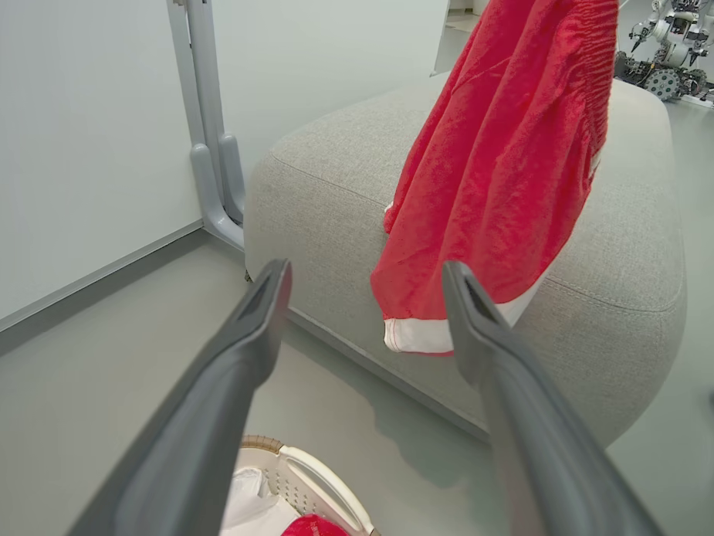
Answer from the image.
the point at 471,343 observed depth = 0.084 m
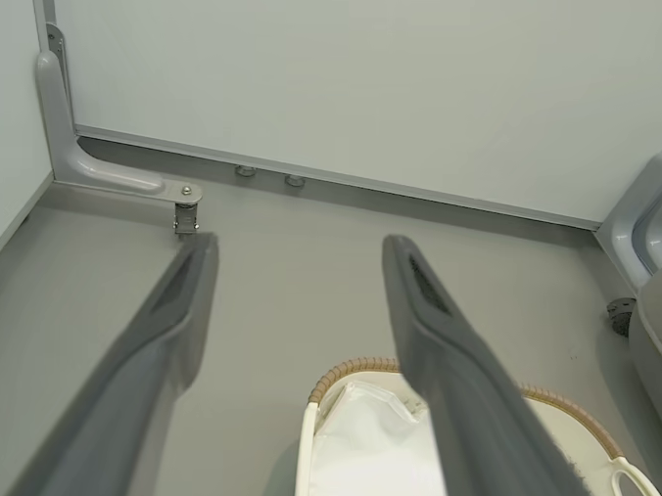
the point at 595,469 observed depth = 0.467 m
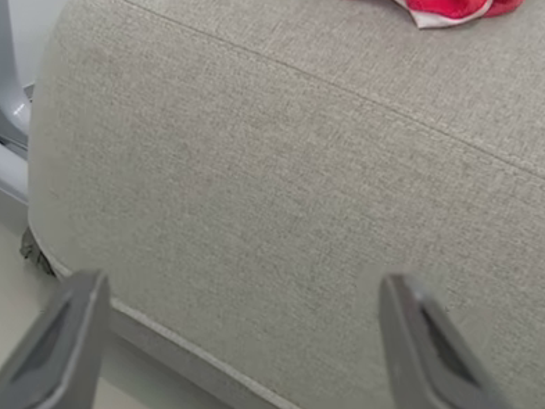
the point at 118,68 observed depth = 0.415 m
